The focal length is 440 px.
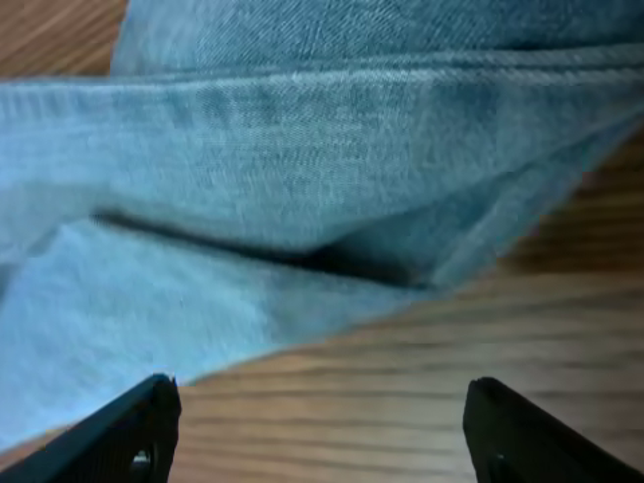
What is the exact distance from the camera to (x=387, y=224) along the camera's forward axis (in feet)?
0.415

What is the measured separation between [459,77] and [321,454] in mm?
141

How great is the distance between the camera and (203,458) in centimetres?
20.1

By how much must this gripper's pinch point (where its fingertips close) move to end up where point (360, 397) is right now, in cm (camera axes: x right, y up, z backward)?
(1.4, -2.0, -5.7)

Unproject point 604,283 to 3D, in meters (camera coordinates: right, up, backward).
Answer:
(0.071, -0.011, -0.109)

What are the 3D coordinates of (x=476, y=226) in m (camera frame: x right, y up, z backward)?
(0.041, 0.004, -0.115)

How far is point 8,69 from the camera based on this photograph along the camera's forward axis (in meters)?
0.191

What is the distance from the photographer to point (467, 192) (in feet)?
0.369

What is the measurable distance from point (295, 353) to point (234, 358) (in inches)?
1.01

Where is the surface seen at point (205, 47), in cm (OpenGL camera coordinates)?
(-3.5, 5.8, -13.0)

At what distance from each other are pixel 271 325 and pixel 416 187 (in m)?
0.072

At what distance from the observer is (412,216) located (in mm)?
122

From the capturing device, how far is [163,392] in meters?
0.088

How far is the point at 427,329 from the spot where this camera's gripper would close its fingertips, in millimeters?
52

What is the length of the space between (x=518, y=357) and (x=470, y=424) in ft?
0.128

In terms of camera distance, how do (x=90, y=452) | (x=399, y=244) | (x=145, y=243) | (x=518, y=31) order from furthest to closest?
(x=145, y=243)
(x=399, y=244)
(x=518, y=31)
(x=90, y=452)

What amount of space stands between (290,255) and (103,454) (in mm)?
86

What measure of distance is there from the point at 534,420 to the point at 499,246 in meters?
0.055

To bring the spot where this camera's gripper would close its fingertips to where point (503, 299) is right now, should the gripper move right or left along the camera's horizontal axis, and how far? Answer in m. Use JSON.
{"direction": "right", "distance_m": 0.051}

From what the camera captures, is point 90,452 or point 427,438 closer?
point 90,452

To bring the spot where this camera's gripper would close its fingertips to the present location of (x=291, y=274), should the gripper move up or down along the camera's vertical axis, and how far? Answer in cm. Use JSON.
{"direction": "up", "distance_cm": 2.4}

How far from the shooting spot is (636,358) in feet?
0.362

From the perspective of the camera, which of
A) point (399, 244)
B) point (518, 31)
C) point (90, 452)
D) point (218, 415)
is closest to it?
point (90, 452)

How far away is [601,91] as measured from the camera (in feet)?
0.298

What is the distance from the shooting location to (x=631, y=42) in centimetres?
8.9

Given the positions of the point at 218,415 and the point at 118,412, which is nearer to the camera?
the point at 118,412

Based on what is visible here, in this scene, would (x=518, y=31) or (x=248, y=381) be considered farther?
(x=248, y=381)
